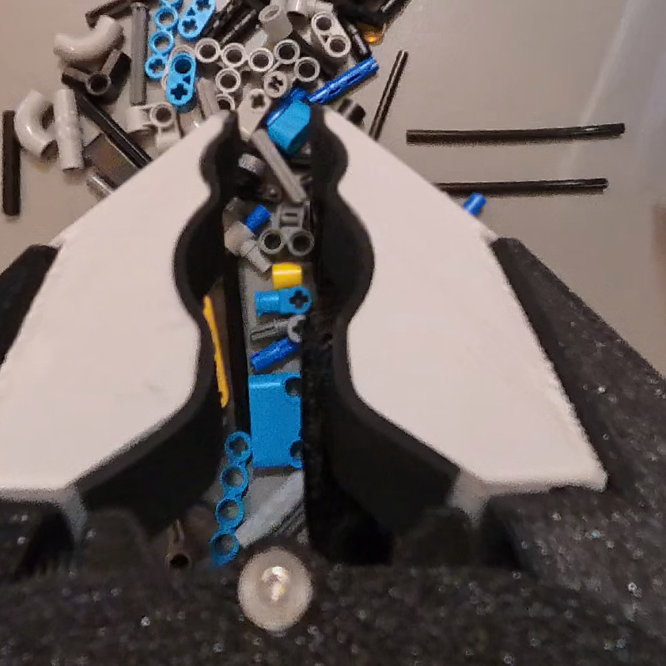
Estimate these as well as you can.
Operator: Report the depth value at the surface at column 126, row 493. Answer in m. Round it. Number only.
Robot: 0.07
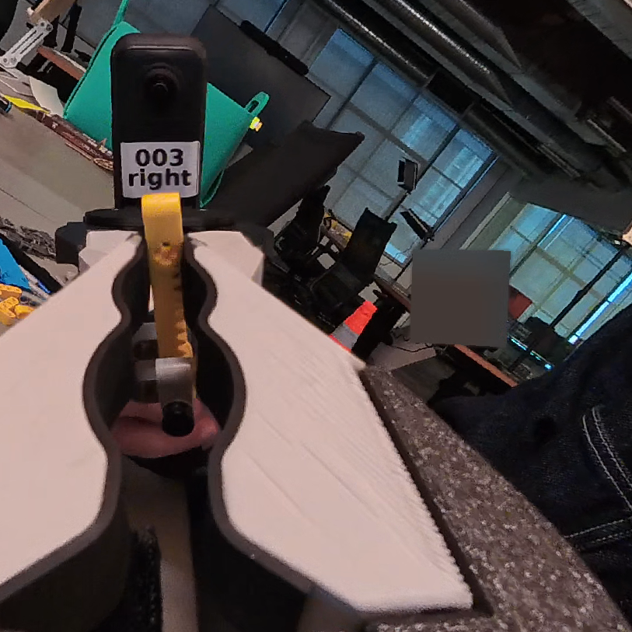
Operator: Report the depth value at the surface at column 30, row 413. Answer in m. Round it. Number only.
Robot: 0.08
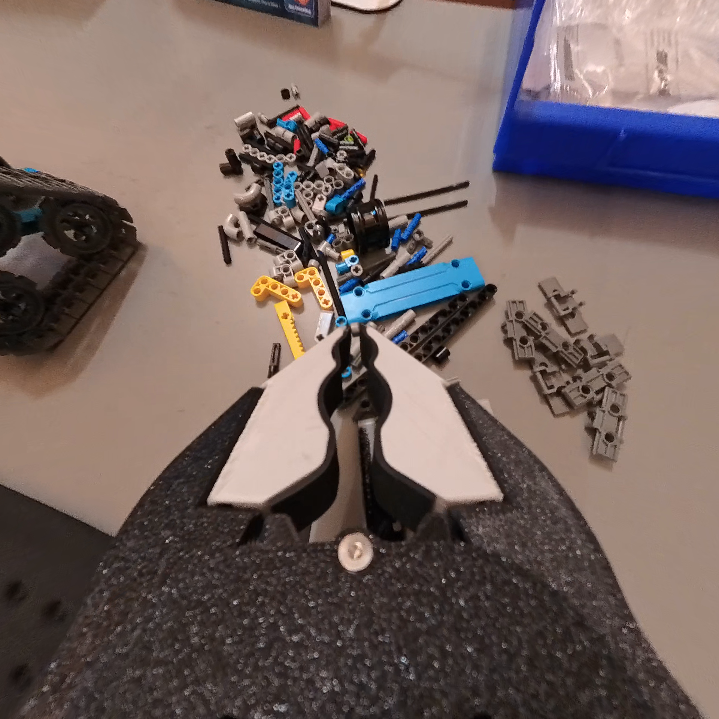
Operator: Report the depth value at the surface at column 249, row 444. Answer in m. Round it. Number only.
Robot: 0.08
